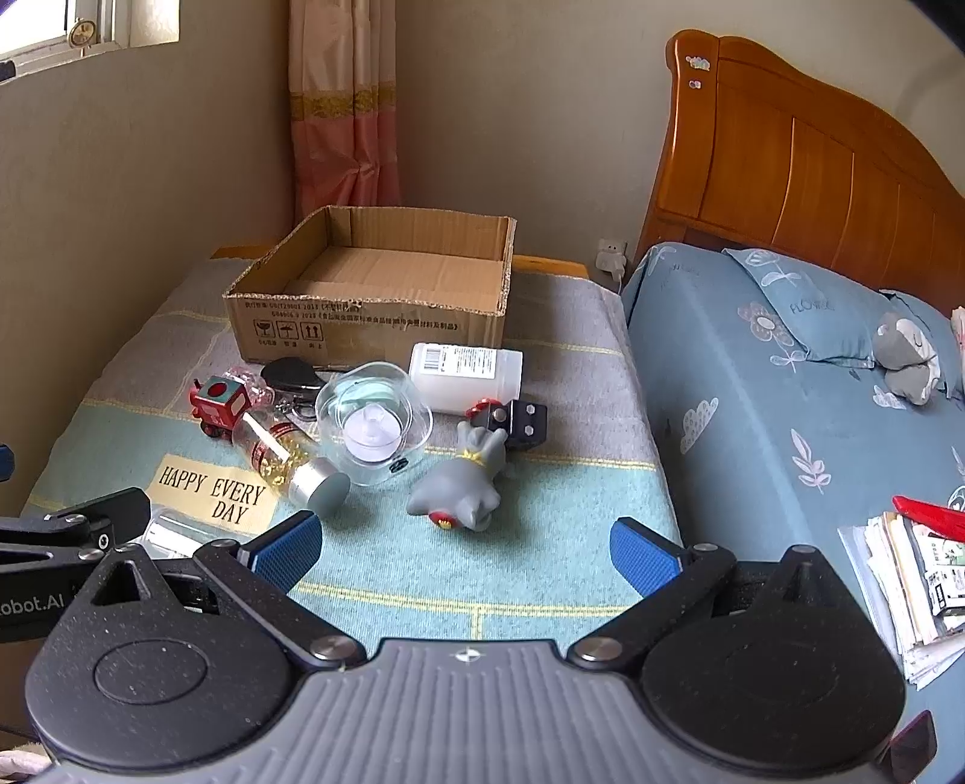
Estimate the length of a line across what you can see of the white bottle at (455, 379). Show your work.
Real size ~ 8.1 cm
Endpoints: (409, 376), (520, 385)
Size in the image = sqrt((520 - 409)**2 + (385 - 376)**2) = 111 px
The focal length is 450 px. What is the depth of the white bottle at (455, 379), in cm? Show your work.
Depth = focal length * real size / size in the image = 450 * 8.1 / 111 = 32.8 cm
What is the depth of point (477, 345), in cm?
36.4
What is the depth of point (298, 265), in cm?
48.3
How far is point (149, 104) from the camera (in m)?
0.382
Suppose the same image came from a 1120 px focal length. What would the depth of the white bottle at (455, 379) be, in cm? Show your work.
Depth = focal length * real size / size in the image = 1120 * 8.1 / 111 = 81.7 cm
